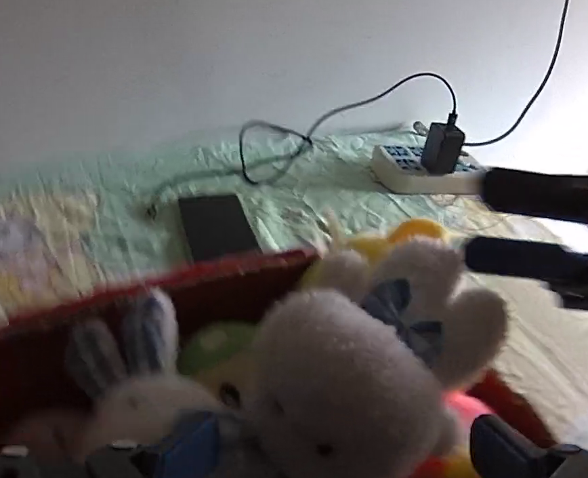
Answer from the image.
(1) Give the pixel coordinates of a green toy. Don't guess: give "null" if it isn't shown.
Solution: x=216, y=338
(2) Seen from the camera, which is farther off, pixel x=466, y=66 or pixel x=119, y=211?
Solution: pixel x=466, y=66
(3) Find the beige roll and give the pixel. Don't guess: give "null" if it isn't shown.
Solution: null
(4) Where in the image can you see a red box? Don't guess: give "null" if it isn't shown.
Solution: x=16, y=369
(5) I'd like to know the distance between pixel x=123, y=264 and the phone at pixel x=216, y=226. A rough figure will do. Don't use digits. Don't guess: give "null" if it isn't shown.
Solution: eleven centimetres
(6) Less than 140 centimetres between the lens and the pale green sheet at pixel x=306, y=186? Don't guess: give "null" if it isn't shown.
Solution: yes
